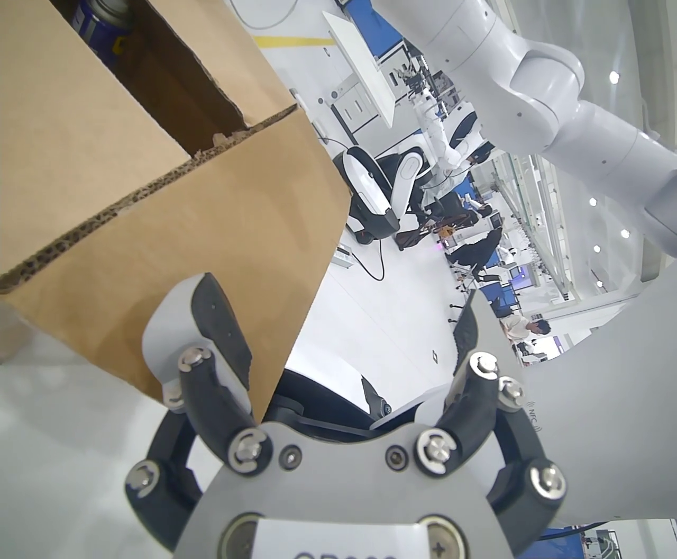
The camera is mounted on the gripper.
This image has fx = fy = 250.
- pixel (137, 533) camera range: 7.1 in
- pixel (341, 291) camera range: 66.7 in
- pixel (179, 246) camera range: 4.7 in
- pixel (417, 164) camera range: 66.3 in
- pixel (322, 405) camera range: 31.6 in
- pixel (194, 21) camera range: 6.9 in
- measured depth of pixel (140, 383): 3.5 in
